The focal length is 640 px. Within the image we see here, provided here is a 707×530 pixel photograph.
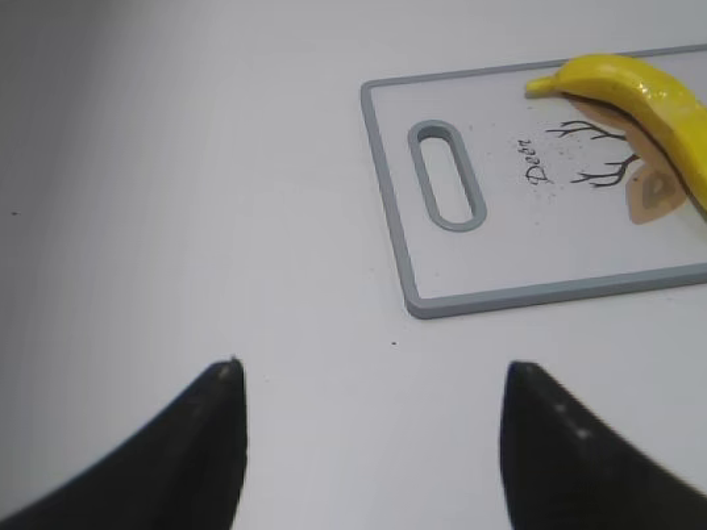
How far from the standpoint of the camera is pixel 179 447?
8.7cm

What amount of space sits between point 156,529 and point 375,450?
28.1 centimetres

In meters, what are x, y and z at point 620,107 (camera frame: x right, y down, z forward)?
(0.202, -0.120, 0.485)

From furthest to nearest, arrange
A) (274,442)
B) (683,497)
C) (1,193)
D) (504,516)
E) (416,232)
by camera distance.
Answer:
(1,193), (416,232), (274,442), (504,516), (683,497)

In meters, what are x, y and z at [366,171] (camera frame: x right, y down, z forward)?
(0.010, -0.069, 0.473)

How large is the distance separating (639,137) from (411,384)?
0.867 ft

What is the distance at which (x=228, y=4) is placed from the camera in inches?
24.26

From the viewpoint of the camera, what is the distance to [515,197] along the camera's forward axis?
44.5cm

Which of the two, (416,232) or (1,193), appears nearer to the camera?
(416,232)

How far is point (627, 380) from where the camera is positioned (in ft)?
1.198

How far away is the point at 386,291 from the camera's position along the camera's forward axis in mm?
408

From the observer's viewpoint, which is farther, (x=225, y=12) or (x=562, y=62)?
(x=225, y=12)

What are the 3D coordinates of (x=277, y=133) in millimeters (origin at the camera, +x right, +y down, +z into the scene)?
(-60, -103, 501)

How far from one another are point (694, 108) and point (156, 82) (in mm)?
419

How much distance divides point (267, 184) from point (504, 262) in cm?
17.8

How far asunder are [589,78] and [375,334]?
26.5 centimetres

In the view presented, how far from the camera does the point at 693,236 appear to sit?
1.377 feet

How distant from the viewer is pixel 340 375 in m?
0.374

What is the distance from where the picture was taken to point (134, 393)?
0.371 m

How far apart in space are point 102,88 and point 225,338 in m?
0.279

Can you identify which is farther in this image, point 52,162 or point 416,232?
point 52,162

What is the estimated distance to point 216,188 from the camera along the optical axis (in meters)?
0.467

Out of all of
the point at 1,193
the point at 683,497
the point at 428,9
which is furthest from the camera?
the point at 428,9
